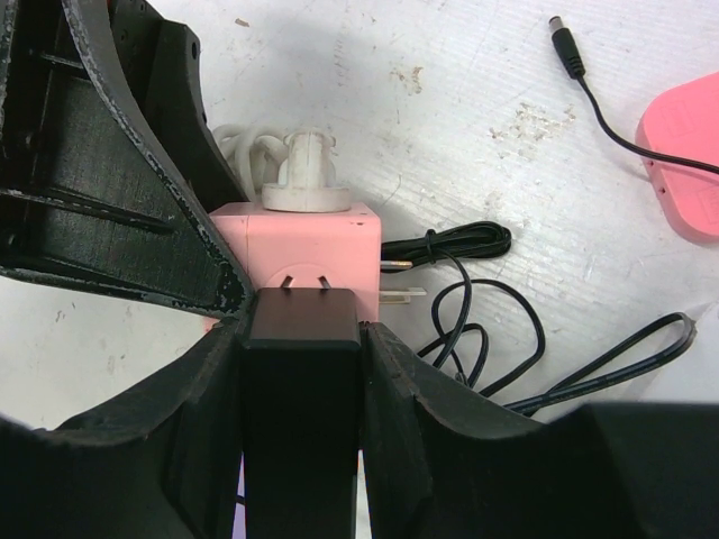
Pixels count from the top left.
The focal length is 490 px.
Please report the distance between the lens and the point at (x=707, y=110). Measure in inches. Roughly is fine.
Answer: 8in
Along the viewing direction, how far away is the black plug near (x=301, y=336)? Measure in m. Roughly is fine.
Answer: 0.12m
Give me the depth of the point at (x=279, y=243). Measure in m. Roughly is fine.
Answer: 0.15m
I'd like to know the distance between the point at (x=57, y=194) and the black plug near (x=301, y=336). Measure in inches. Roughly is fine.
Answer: 3in
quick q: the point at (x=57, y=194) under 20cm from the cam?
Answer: yep
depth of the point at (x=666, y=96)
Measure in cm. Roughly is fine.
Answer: 21cm
